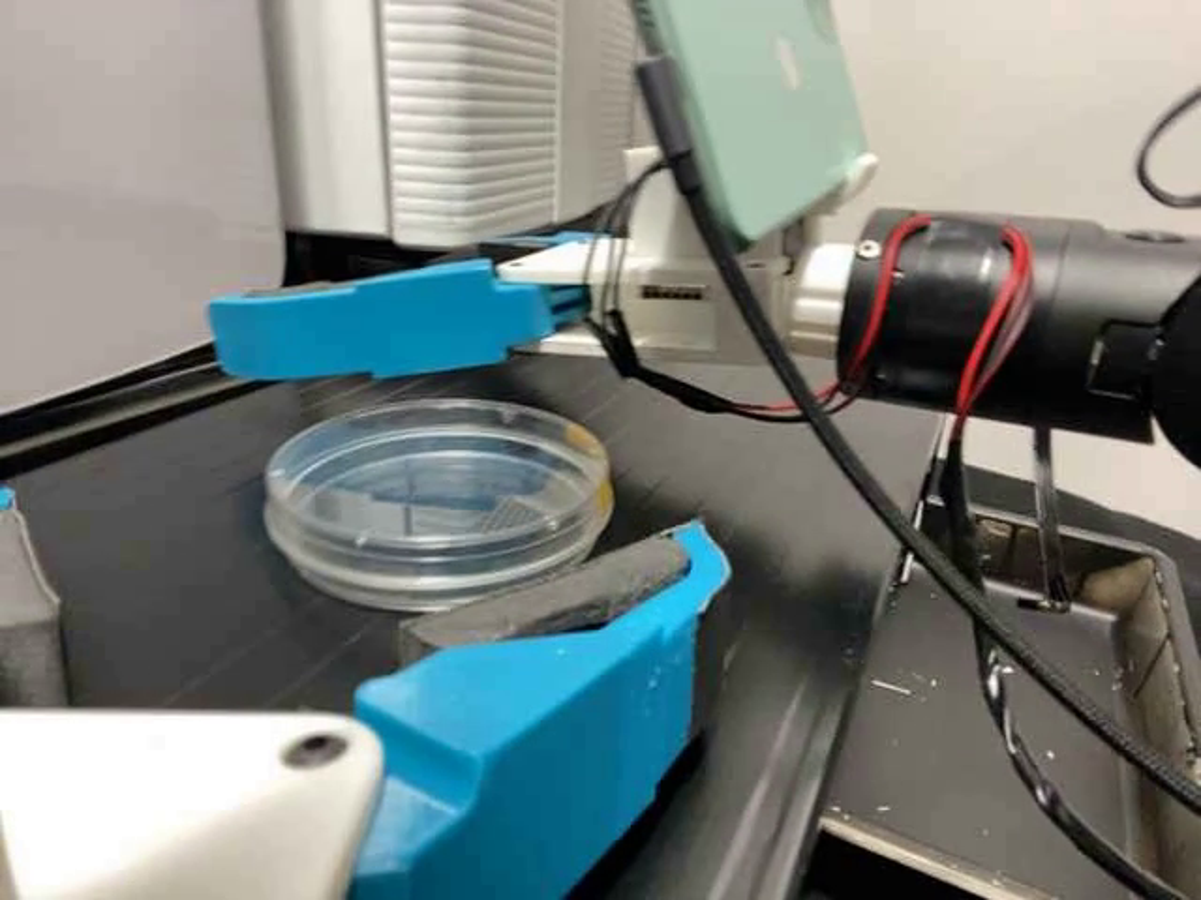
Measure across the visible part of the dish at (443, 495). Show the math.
Actual size ~ 8.7 cm
Opposite edges: (265, 505), (612, 505)
Apparent size = 612 - 265 = 347 px
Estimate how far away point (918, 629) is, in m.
0.46
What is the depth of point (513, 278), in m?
0.27
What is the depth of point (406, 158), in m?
0.40
